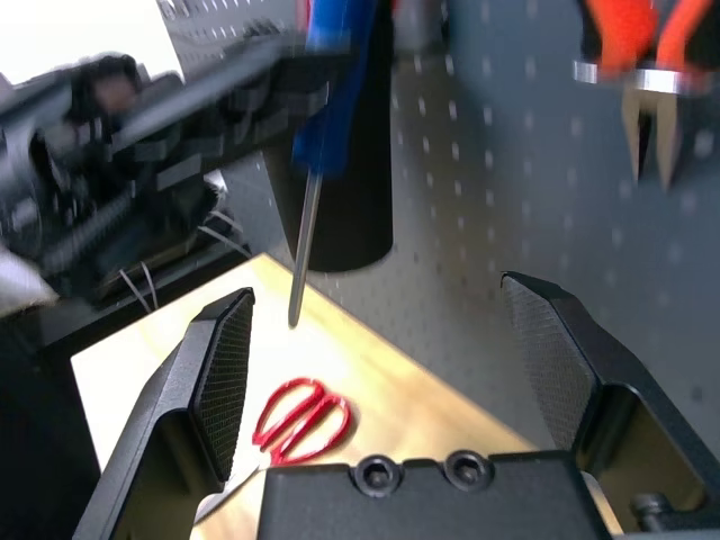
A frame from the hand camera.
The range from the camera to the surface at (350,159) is 21.1 cm.
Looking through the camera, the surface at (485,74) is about 21.4 cm away.
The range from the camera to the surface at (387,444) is 38.0 cm.
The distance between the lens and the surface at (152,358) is 53.1 cm.
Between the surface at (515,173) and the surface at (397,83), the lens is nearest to the surface at (515,173).
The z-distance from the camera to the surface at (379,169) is 22.5 cm.
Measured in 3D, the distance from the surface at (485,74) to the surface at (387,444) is 29.8 cm.
